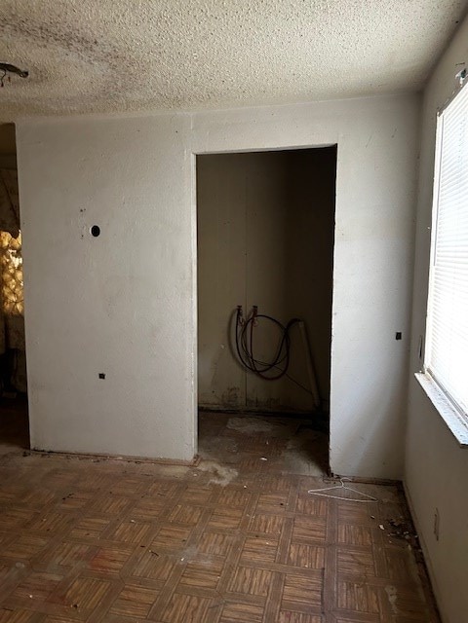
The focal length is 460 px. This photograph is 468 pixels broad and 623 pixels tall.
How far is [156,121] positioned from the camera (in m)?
3.15

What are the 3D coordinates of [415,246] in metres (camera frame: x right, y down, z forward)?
(1.13, -0.40, 2.84)

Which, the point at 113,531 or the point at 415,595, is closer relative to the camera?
the point at 415,595

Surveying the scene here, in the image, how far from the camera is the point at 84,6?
176cm

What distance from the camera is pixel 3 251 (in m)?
4.74

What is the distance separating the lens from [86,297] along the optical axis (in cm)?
340

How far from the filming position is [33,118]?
10.8ft

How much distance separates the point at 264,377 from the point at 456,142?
2864 millimetres

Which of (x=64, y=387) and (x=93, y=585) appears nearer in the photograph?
(x=93, y=585)

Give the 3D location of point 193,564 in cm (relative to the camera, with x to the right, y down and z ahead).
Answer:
(-20, 125, 225)

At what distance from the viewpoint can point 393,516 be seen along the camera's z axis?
2.66 m

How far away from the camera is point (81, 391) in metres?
3.47

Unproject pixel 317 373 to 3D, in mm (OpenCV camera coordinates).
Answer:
(773, 574, 4230)

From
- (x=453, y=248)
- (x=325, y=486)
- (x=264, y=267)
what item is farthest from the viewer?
(x=264, y=267)

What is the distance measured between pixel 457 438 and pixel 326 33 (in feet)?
5.69

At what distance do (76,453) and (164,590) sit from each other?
1.72 metres

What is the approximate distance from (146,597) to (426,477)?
146cm

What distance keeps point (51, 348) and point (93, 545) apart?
159cm

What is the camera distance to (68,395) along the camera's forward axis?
138 inches

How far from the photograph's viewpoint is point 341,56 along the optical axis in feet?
7.32

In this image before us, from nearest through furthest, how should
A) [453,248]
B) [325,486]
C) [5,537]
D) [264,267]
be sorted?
[453,248]
[5,537]
[325,486]
[264,267]

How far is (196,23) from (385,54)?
95cm

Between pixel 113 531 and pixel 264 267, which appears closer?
pixel 113 531
